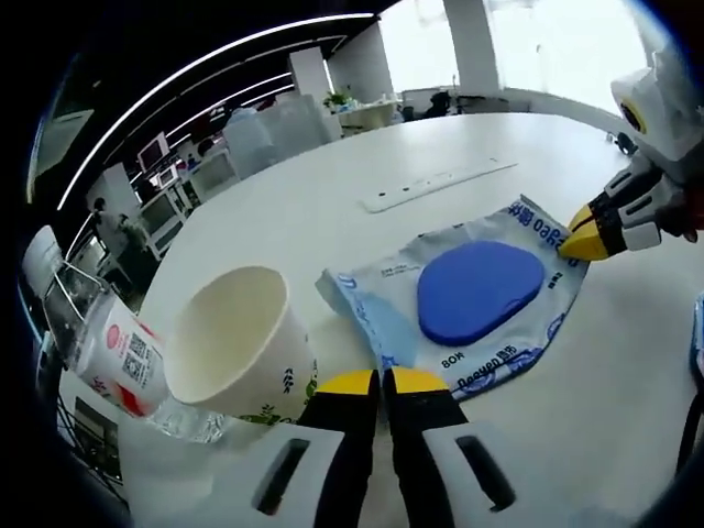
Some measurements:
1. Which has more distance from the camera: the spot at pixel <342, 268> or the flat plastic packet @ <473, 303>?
It would be the spot at pixel <342, 268>.
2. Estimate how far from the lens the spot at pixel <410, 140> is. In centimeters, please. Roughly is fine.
Close to 54 cm.
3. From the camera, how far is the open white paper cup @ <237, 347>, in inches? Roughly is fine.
4 in, roughly.
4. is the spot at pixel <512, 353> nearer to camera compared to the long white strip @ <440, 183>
Yep
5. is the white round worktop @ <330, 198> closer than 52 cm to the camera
Yep
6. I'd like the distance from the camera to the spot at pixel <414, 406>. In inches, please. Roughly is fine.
It's roughly 3 in from the lens.
